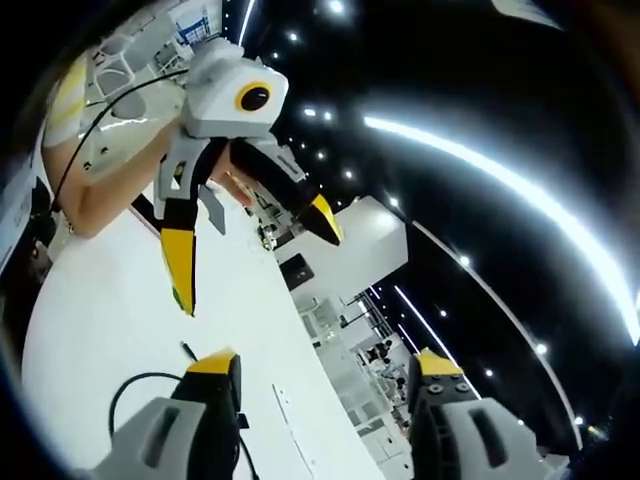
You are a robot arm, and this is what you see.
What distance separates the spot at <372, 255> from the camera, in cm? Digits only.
349.9
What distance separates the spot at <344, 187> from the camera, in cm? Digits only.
476.6
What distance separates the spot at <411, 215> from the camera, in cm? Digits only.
351.2
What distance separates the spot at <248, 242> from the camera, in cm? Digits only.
119.3
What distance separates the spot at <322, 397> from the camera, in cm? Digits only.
76.6
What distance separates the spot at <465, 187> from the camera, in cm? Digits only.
217.7
